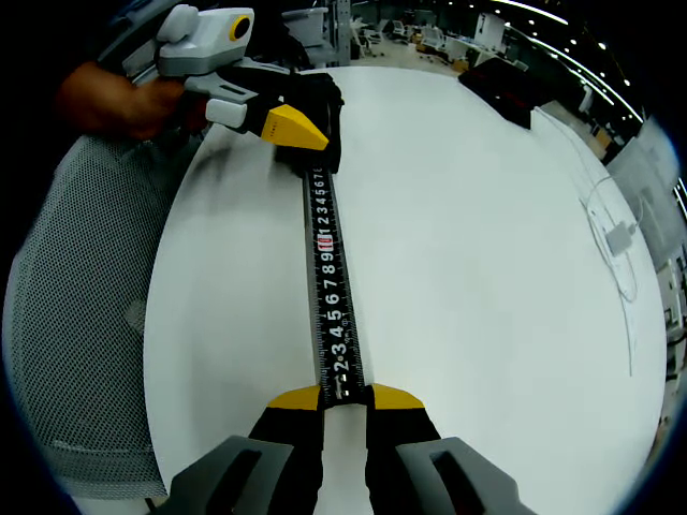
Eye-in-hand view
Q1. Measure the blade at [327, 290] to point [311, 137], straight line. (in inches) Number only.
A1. 4.4

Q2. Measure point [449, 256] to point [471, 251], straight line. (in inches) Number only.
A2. 0.9

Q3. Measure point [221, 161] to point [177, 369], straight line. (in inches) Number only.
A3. 8.7

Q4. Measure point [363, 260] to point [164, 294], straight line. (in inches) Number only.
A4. 6.6

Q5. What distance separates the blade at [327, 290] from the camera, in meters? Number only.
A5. 0.127

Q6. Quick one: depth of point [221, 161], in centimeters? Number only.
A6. 21.3

